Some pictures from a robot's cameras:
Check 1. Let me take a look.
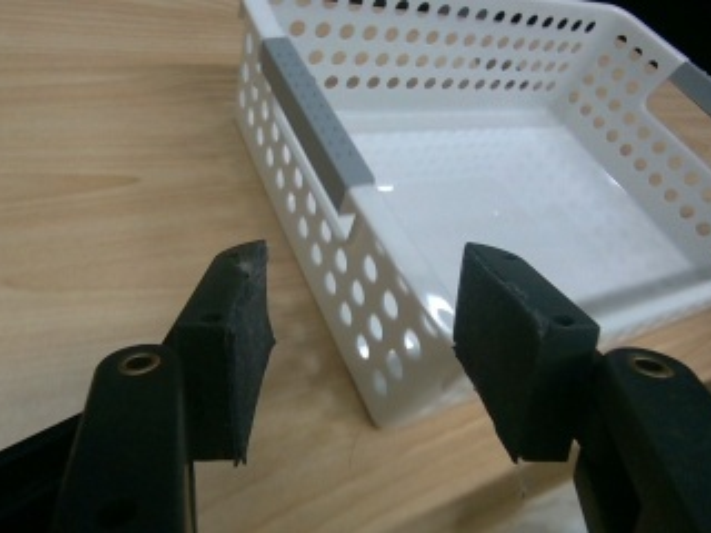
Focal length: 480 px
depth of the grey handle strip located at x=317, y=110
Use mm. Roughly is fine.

167 millimetres

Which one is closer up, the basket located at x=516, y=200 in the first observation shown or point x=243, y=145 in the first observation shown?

point x=243, y=145 in the first observation shown

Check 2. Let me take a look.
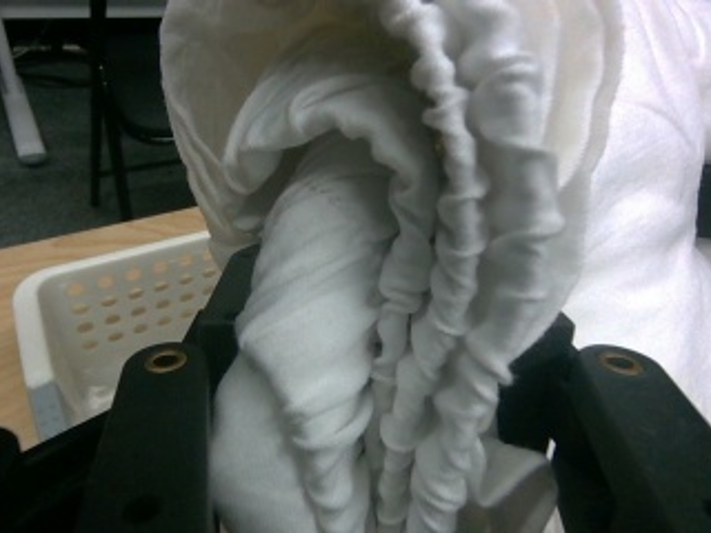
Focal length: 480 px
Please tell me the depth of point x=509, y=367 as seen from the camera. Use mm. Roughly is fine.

73 millimetres

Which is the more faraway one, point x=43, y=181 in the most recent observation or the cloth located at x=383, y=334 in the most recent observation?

point x=43, y=181 in the most recent observation

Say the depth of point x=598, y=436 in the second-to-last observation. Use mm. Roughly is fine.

73 millimetres

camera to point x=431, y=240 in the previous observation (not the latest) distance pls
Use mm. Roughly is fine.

264 millimetres

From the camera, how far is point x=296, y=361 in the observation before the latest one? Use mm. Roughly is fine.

195 millimetres

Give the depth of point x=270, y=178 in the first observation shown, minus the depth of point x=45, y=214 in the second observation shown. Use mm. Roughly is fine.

-899 millimetres

